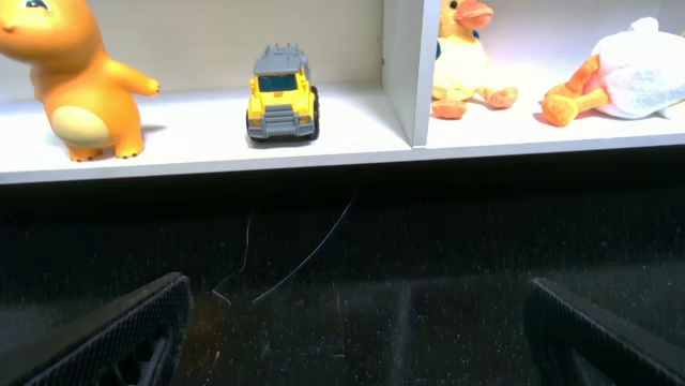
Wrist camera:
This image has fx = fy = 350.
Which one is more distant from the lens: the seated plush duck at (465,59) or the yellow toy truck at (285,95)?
The seated plush duck
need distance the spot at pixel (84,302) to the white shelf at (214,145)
17.3 cm
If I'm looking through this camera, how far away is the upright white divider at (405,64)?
30.9 cm
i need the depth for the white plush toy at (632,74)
29.5 cm
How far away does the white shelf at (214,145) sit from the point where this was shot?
31.9 cm
